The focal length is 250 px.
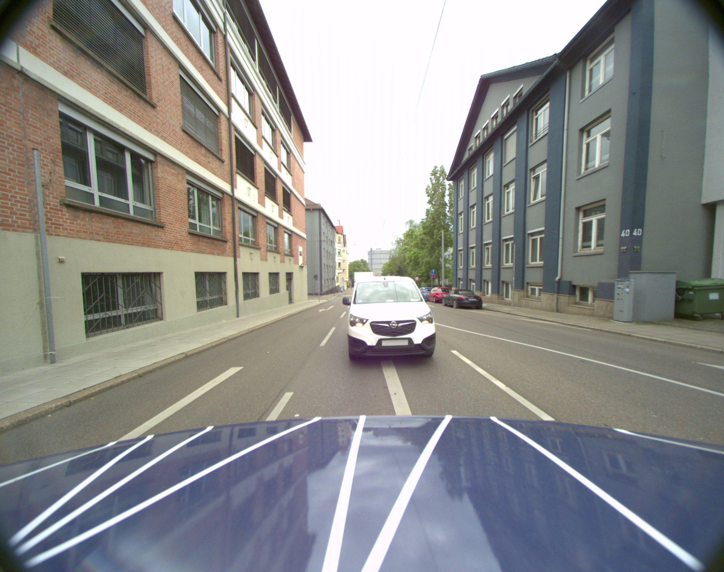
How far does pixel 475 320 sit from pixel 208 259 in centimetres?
1223

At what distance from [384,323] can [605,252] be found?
40.2 feet

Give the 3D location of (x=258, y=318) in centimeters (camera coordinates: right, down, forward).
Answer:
(-557, 159, 1351)

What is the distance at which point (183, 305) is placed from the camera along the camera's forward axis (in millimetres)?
9156

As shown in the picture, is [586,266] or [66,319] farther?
[586,266]

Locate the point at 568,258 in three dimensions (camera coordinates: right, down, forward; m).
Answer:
(10.50, -1.56, 13.00)

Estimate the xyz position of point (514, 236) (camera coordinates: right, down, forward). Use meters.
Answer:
(10.38, -3.60, 17.45)

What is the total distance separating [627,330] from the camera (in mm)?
8965

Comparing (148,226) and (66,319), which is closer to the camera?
(66,319)

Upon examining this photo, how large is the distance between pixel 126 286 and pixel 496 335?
36.6ft

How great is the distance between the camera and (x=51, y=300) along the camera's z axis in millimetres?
5277

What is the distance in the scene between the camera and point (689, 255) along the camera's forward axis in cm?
992

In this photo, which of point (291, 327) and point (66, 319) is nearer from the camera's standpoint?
point (66, 319)

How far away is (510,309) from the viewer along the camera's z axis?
1686 cm

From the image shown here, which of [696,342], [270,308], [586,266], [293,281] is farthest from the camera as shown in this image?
[293,281]

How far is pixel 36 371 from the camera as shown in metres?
5.01

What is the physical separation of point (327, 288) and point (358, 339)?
39933 mm

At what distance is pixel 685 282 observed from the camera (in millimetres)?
9966

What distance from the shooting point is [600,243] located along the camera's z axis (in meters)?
11.7

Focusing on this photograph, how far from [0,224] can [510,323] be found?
14880mm

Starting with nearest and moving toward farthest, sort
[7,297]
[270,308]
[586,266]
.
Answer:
[7,297] < [586,266] < [270,308]

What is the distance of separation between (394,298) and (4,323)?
7.55 metres

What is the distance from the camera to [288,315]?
1507cm
